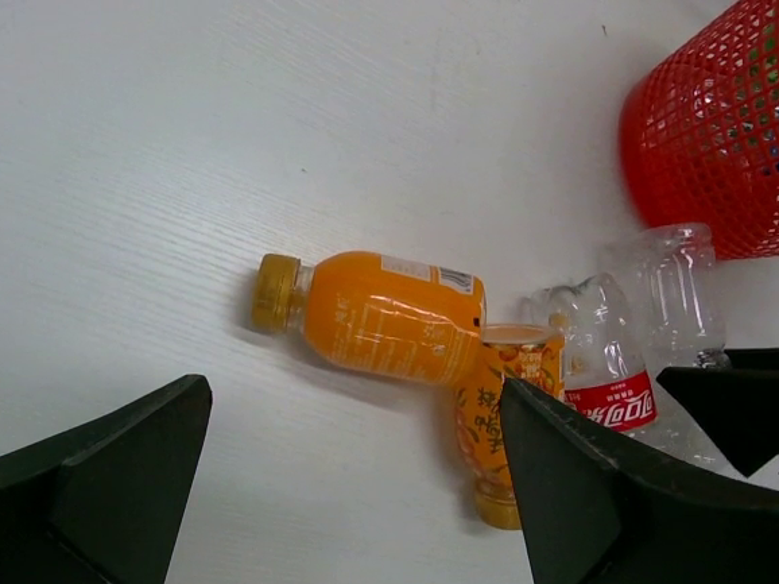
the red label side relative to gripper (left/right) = right
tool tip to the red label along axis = 9 centimetres
